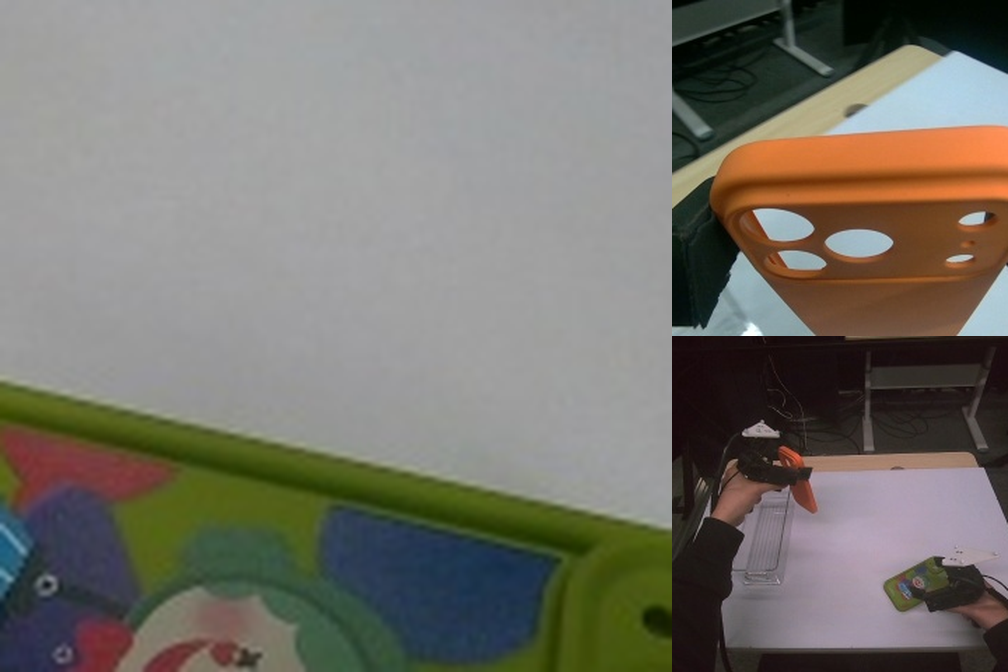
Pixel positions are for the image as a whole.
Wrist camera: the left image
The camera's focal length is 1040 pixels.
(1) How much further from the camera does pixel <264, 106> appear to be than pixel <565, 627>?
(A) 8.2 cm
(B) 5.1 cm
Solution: (A)
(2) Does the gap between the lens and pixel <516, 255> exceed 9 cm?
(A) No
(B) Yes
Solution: (B)
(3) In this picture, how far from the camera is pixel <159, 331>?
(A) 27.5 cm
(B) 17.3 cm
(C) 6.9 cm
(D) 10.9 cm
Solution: (B)
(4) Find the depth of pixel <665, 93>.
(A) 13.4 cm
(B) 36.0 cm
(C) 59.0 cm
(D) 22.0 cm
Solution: (D)
